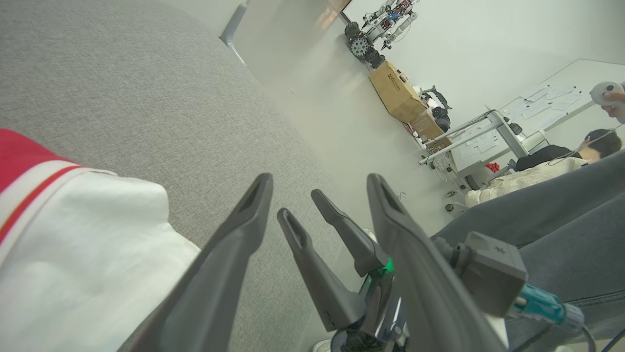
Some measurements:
width of the cardboard box at (408, 110)? No need to be exact. Tell me briefly.
=> Around 0.4 m, I'd say.
What's the end-to-end length of the cardboard box at (408, 110)? No need to be exact. Answer in a sentence.
=> It's 1.1 m long.
How far into the scene is the cardboard box at (408, 110), counting from the camera? No need to be exact. Tell me briefly.
=> Around 2.8 m.
